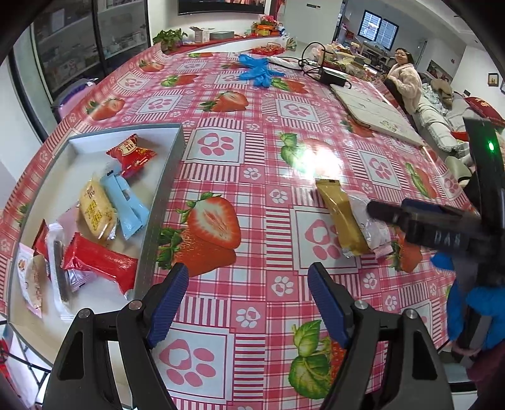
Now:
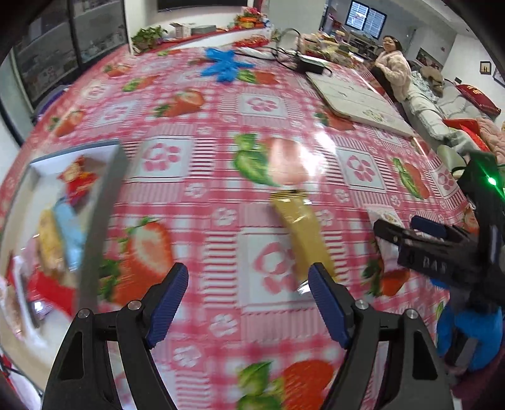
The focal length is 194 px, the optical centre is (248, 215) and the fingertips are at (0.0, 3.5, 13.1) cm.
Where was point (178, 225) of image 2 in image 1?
[240, 200]
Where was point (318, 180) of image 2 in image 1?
[348, 174]
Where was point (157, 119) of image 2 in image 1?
[206, 113]
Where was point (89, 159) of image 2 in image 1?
[141, 139]
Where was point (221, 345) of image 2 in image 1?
[280, 305]
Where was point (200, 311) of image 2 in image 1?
[262, 273]
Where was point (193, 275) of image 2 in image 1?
[255, 242]
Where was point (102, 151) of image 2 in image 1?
[160, 133]
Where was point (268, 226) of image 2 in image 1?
[313, 206]
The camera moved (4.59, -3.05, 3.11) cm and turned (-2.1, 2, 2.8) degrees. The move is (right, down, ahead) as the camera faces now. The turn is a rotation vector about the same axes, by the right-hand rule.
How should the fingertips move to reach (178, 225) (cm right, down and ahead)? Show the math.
Match in image 1: (240, 200)
Lens distortion: small
Corrected for the turn = (240, 200) rotated by (2.1, -2, -2.8) degrees = (232, 193)
Shift in x = 232 - 178 = 54 px
Pixels from centre = 232 - 248 = -16 px
Depth = (focal length * move right - pixels from centre * move ahead) / shift = (194 * 4.59 - (-16) * 3.11) / 54 = (890.46 - (-49.76)) / 54 = 940.22 / 54 = 17.4 cm
Right of the camera ≈ -6.6 cm
Down from the camera ≈ 1.0 cm
Offset = (right, down, depth) - fingertips = (-6.6, 1.0, 17.4) - (0.0, 3.5, 13.1) = (-6.6, -2.5, 4.3) cm
Between the fingers? no
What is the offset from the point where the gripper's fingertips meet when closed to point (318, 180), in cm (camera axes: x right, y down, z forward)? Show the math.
Match in image 1: (348, 174)
Lens distortion: too large to triangulate
Depth by eye ≈ 20.5 cm
Right of the camera ≈ 7.9 cm
Down from the camera ≈ -3.9 cm
Offset = (right, down, depth) - fingertips = (7.9, -3.9, 20.5) - (0.0, 3.5, 13.1) = (7.9, -7.4, 7.4) cm
Between the fingers? no
